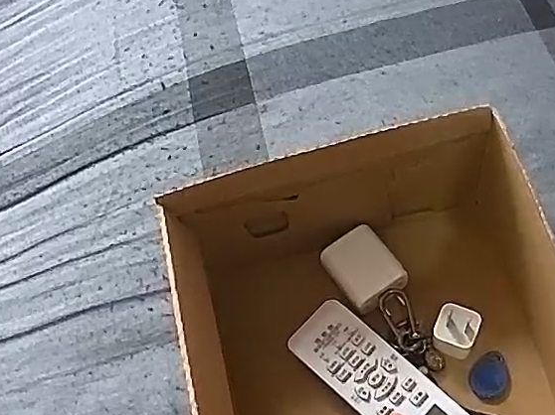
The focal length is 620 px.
Camera directions only: what left/right, up/down and forward/back move takes the white charger at [361, 263] to the white remote at [355, 361]? [cm] left by 0.6; down by 6.5; back by 2.2
Assess: is the white charger narrow enough for a finger spread of 7 cm? Answer yes or no. Yes
